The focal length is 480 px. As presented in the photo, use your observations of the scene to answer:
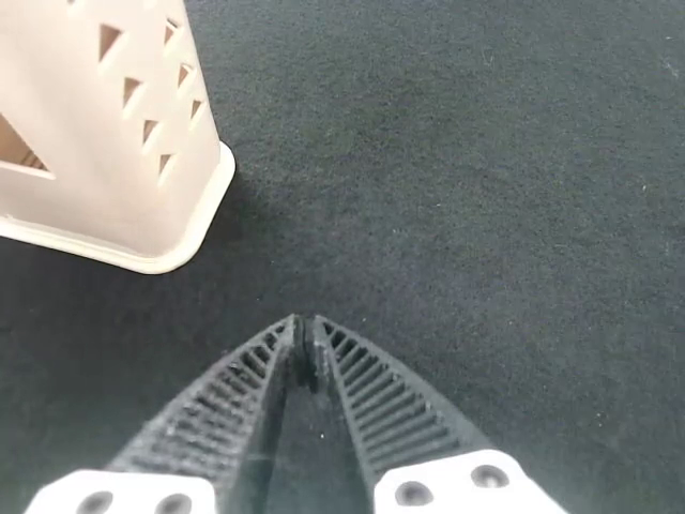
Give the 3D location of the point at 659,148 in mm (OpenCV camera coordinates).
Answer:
(165, -52, 248)

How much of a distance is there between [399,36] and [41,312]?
22.7 cm

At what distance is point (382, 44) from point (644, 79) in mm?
143

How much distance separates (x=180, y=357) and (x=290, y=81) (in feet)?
0.49

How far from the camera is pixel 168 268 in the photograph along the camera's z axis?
0.22 metres

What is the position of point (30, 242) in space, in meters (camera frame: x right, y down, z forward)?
(-0.138, -0.003, 0.220)

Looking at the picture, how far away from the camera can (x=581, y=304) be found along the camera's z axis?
210mm

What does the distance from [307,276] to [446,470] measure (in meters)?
0.14

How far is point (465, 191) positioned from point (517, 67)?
0.278ft

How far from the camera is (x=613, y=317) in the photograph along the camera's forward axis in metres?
0.21

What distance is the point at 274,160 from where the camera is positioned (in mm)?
239

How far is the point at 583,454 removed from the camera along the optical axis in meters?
0.18

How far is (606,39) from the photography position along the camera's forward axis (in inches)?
10.82

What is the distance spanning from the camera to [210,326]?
0.673 feet

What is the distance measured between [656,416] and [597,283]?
0.06m

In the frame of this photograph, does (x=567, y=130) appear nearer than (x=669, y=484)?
No

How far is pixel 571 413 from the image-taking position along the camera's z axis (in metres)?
0.19

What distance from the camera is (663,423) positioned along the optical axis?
0.19 m

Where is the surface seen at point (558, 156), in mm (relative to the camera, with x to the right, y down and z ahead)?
(111, -47, 244)
